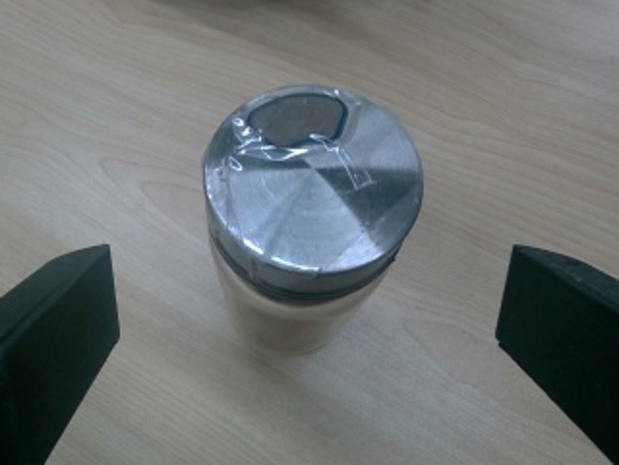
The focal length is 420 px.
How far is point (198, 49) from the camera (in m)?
0.25
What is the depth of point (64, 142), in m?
0.22
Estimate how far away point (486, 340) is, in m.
0.19
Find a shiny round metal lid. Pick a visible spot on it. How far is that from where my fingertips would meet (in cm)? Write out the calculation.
Where the fingertips would meet: at (303, 265), depth ≈ 11.2 cm
Shiny round metal lid: at (312, 167), depth ≈ 9.8 cm
Ahead = object depth - fingertip depth = 9.8 - 11.2 = -1.4 cm
Right of the fingertips ≈ 0.1 cm
Down from the fingertips ≈ -2.4 cm
Straight-line distance = sqrt(ahead^2 + right^2 + down^2) = sqrt((-1.4)^2 + 0.1^2 + (-2.4)^2) = 2.8 cm
